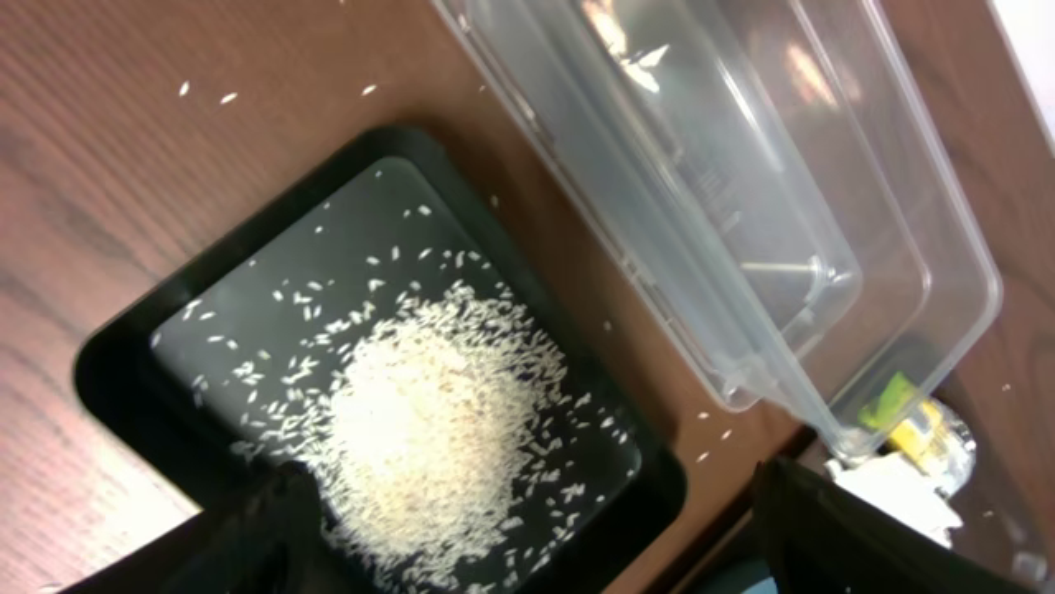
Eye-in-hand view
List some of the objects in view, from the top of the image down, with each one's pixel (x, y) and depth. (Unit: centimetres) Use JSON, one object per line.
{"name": "clear plastic container", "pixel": [773, 179], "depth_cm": 34.7}
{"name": "black plastic tray", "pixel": [389, 208], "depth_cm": 28.3}
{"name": "white rice pile", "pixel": [417, 451], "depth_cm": 30.1}

